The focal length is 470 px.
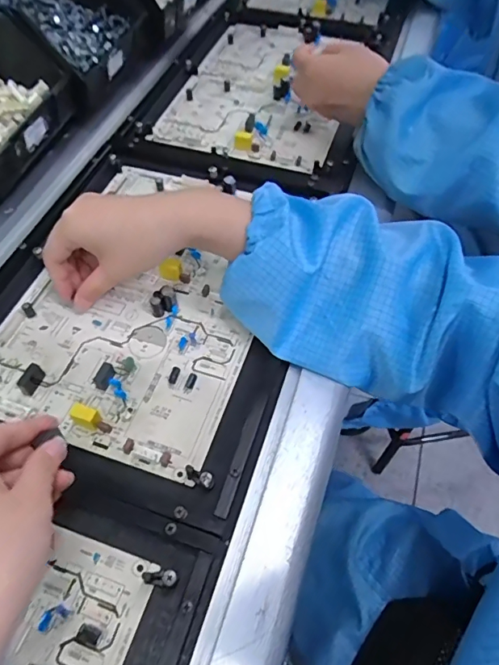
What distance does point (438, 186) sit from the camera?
40.5cm

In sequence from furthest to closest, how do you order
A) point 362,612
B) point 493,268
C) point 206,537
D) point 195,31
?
point 195,31, point 362,612, point 493,268, point 206,537

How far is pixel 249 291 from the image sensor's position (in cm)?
33.2

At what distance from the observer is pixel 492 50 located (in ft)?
1.955

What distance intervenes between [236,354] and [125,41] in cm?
40.5

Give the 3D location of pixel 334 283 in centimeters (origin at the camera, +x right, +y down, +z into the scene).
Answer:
(6.2, -3.5, 34.1)

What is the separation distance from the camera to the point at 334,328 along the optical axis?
0.336 m

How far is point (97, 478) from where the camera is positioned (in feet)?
1.030

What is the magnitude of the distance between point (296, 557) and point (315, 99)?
0.424 m

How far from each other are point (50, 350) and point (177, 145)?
27.6cm

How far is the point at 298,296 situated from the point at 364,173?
20.0cm

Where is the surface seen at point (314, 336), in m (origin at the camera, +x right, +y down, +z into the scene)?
(0.048, 0.003, 0.346)

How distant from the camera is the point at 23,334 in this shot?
0.382 meters

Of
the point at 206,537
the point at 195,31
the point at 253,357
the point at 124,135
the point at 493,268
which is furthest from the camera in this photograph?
the point at 195,31

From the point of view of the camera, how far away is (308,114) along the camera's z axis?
1.770ft

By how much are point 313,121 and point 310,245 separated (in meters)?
0.285

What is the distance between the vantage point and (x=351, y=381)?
1.130ft

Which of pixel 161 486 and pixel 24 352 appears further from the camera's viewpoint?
pixel 24 352

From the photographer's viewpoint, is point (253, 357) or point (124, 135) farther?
point (124, 135)

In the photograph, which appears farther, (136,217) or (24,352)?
(24,352)

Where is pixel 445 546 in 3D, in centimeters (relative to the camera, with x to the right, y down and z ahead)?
(18.1, 19.8, 43.4)

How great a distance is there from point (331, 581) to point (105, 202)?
17.00 inches

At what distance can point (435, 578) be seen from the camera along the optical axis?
43.0 centimetres
